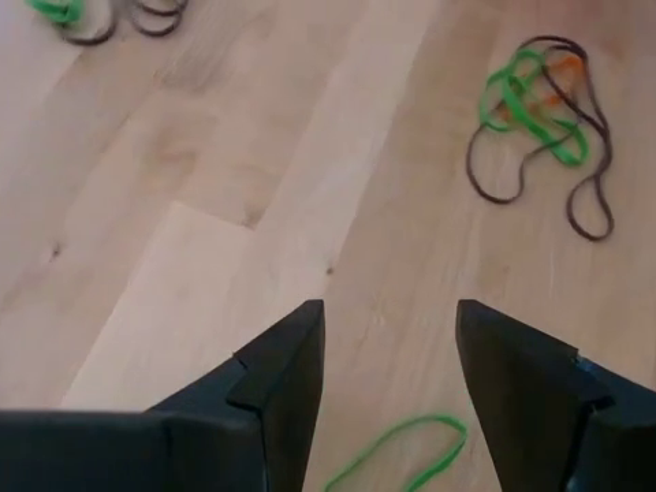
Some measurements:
the spot at [603, 209] depth - 26.7 centimeters
depth to the spot at [84, 345] - 21.6 centimeters
the spot at [438, 32] range from camera - 30.5 centimeters
more distant: the spot at [343, 198] or the spot at [92, 376] - the spot at [343, 198]
